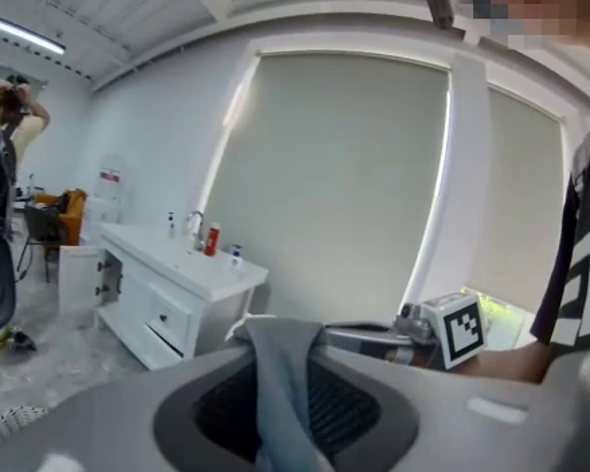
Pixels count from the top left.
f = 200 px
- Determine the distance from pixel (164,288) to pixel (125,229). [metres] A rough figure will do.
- 0.66 meters.
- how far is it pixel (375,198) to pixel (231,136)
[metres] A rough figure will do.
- 1.18 meters.
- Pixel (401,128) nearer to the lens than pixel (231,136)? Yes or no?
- Yes.
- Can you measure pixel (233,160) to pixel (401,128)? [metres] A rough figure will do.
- 1.19 meters.
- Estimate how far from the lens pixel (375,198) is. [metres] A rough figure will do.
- 1.17 meters.
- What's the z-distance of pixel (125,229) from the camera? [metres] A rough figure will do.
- 1.04 meters.
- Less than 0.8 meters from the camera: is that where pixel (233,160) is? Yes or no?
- No.
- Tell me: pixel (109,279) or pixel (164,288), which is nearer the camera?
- Pixel (164,288).
